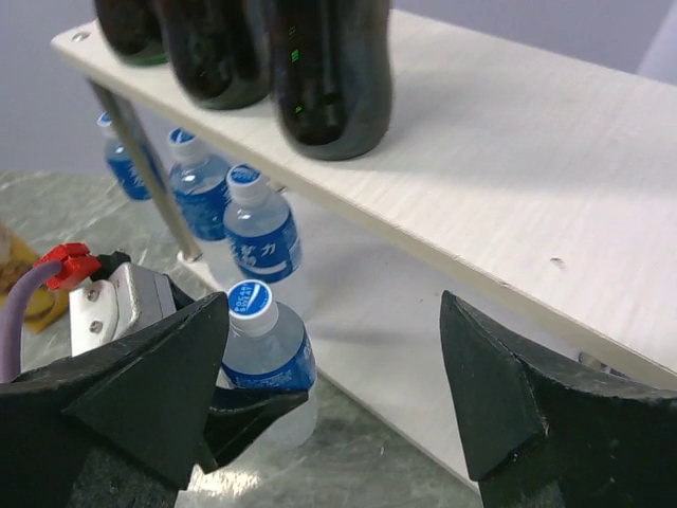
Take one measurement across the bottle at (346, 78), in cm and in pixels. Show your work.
Physical size ≈ 5.8 cm
Edges: (272, 80), (390, 77)
Size in pixels = √((390 - 272)² + (80 - 77)²) = 118 px
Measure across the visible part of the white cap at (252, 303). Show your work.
Physical size ≈ 3.5 cm
Edges: (251, 279), (255, 336)
Size in pixels = √((255 - 251)² + (336 - 279)²) = 57 px
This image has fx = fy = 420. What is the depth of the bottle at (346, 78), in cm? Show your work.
Depth = focal length · physical size / size in pixels = 420 · 5.8 / 118 = 20.6 cm
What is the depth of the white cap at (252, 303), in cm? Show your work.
Depth = focal length · physical size / size in pixels = 420 · 3.5 / 57 = 25.8 cm
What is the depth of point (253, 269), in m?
0.384
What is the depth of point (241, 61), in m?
0.239
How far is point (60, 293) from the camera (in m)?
0.558
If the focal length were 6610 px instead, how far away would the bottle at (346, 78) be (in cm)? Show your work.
Depth = focal length · physical size / size in pixels = 6610 · 5.8 / 118 = 324.9 cm
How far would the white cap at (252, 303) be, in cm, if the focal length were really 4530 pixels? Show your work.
Depth = focal length · physical size / size in pixels = 4530 · 3.5 / 57 = 278.2 cm
